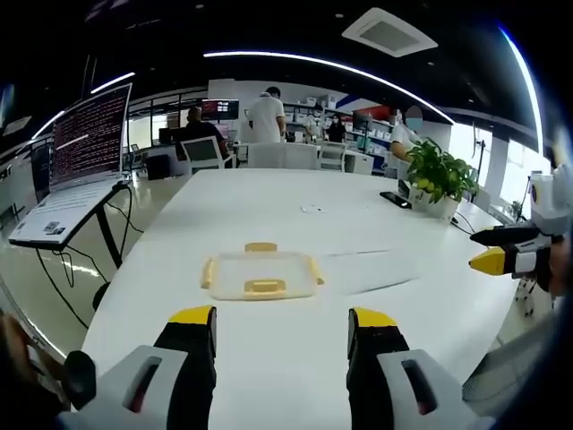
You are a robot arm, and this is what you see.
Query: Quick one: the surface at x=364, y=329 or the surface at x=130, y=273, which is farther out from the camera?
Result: Comparing the surface at x=130, y=273 with the surface at x=364, y=329, the object at greater depth is the surface at x=130, y=273.
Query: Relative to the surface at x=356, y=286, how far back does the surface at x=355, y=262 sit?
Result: Relative to the surface at x=356, y=286, the surface at x=355, y=262 is further back by 6 centimetres.
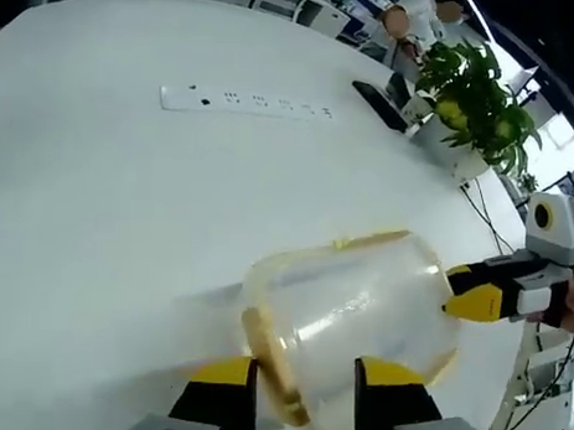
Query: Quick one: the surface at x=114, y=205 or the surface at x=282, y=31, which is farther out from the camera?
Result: Comparing the surface at x=282, y=31 with the surface at x=114, y=205, the object at greater depth is the surface at x=282, y=31.
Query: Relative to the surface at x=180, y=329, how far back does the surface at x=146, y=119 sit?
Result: Relative to the surface at x=180, y=329, the surface at x=146, y=119 is further back by 8 centimetres.
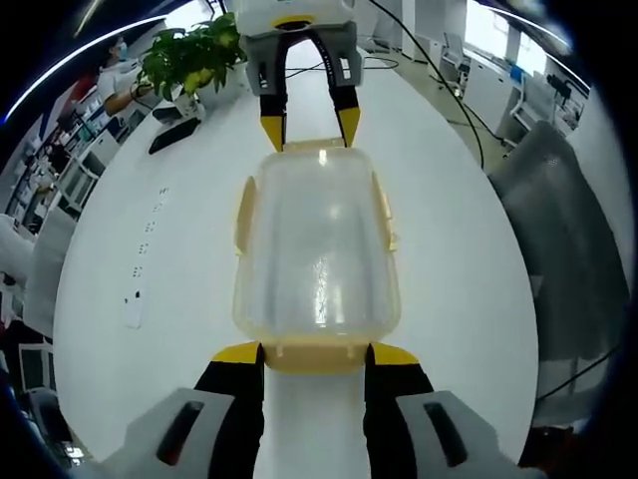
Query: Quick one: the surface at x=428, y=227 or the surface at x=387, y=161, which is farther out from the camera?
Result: Comparing the surface at x=387, y=161 with the surface at x=428, y=227, the object at greater depth is the surface at x=387, y=161.
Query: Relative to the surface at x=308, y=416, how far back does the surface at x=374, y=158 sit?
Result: Relative to the surface at x=308, y=416, the surface at x=374, y=158 is further back by 14 centimetres.
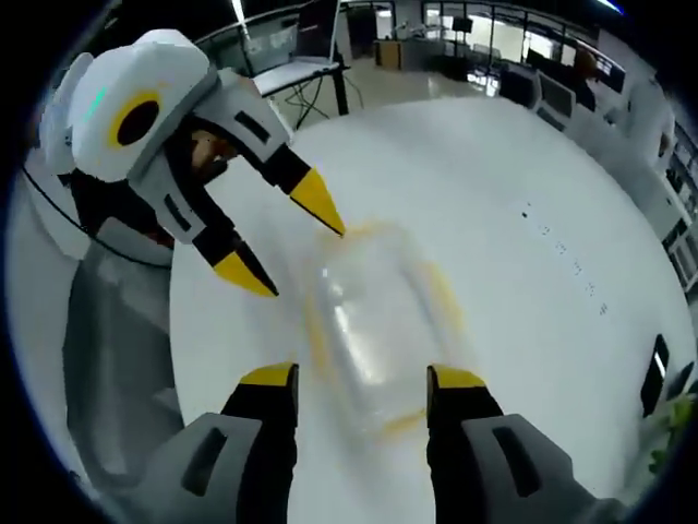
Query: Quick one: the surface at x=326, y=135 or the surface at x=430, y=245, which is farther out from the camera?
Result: Comparing the surface at x=430, y=245 with the surface at x=326, y=135, the object at greater depth is the surface at x=326, y=135.
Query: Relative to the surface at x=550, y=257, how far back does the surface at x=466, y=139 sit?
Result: Relative to the surface at x=550, y=257, the surface at x=466, y=139 is further back by 17 centimetres.
